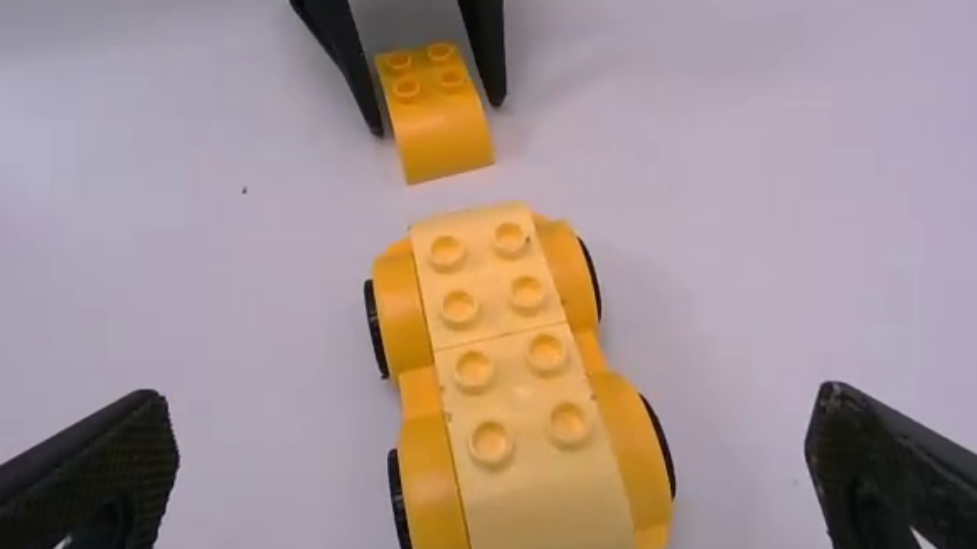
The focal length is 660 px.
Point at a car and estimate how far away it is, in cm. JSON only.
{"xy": [507, 359], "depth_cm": 14.5}
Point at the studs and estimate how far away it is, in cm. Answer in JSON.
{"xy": [491, 442], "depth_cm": 13.5}
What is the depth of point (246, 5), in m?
0.312
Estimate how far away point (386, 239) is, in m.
0.218
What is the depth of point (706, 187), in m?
0.226
